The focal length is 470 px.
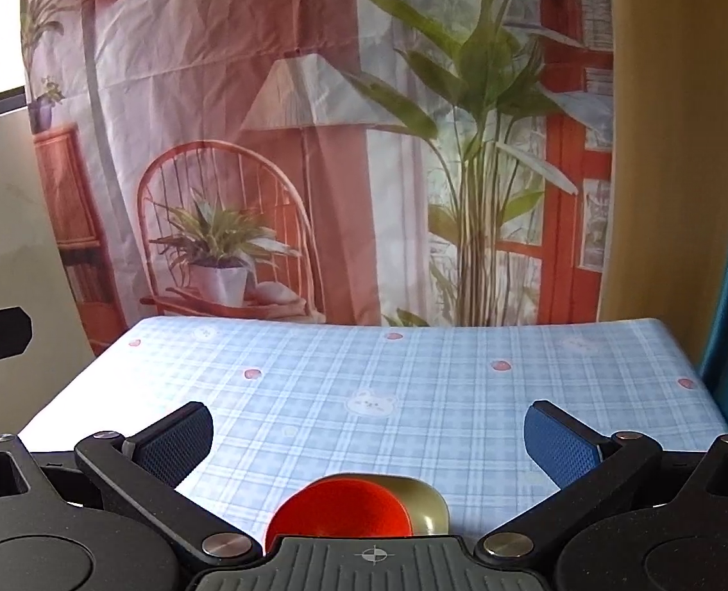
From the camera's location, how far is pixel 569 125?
67.0cm

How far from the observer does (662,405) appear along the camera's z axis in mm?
536

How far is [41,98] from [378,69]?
86.9 cm

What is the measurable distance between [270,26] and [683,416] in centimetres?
85.8

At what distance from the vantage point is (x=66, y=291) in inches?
50.36

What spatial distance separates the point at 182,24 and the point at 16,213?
0.792 metres

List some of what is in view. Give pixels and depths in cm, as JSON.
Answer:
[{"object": "blue plaid cloth", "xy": [424, 390], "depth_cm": 64.2}, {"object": "red bowl", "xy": [342, 515], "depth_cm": 40.7}, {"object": "printed backdrop", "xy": [315, 101], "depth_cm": 76.5}, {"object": "olive-gold dish", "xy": [428, 508], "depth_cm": 40.8}]

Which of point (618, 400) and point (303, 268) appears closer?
point (618, 400)

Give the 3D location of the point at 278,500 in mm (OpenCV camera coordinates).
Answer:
(-92, 220, 483)

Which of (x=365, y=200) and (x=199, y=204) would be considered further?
(x=199, y=204)

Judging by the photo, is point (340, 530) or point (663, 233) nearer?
point (340, 530)

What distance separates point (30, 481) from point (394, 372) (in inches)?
24.99

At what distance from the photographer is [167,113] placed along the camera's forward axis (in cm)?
85.8

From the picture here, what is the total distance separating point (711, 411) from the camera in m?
0.501

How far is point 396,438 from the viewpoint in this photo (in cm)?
56.0

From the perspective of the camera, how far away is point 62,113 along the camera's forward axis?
36.92 inches

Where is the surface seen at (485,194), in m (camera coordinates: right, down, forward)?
(0.196, -0.163, 0.760)

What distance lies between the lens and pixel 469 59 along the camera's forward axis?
2.199 feet
